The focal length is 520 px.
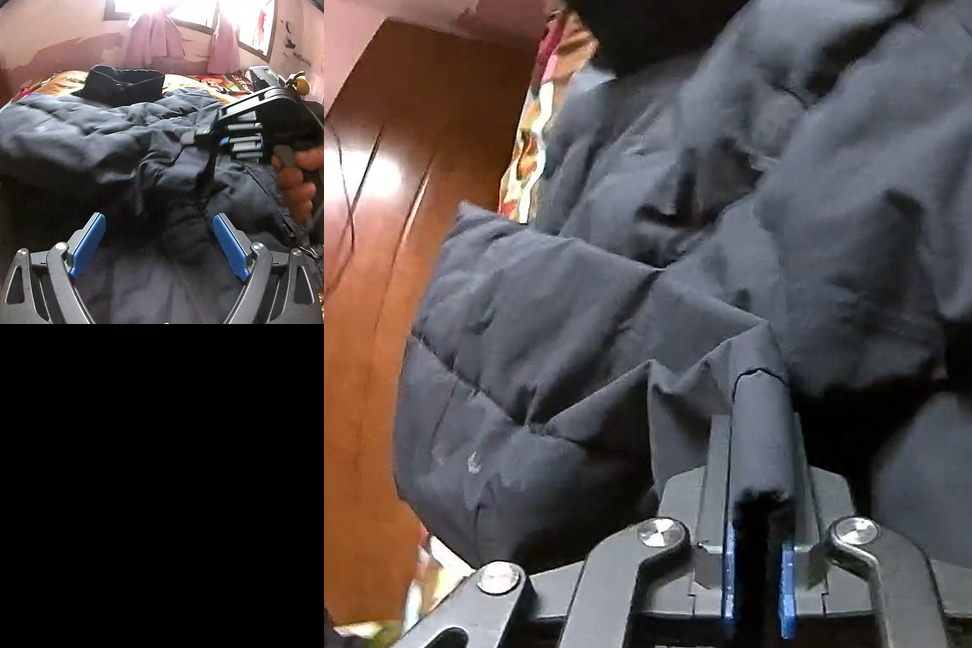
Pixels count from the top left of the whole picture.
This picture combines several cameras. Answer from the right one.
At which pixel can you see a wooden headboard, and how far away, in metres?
[341,250], 0.963 metres

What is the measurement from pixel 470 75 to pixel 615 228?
127.6cm

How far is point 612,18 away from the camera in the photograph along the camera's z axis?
1.047ft

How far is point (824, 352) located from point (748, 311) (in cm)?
3.4

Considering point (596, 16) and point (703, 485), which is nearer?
point (703, 485)

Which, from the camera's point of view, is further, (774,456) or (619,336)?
(619,336)

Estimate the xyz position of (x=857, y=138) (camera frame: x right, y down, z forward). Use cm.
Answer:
(6.2, -5.7, 14.2)

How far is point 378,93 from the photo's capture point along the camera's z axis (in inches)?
43.56

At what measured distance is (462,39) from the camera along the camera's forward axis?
129.4 centimetres

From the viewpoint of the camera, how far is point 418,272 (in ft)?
3.38

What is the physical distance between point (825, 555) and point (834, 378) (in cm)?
6.8

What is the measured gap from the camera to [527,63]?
1362 mm

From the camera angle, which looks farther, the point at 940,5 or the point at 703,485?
the point at 940,5

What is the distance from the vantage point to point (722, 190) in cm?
21.5

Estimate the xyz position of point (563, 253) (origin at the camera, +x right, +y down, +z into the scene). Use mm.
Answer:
(-38, -30, 229)

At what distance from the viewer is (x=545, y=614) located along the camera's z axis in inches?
2.75

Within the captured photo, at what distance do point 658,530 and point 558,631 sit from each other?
0.081ft

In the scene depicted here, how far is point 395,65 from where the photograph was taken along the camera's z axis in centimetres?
115.6
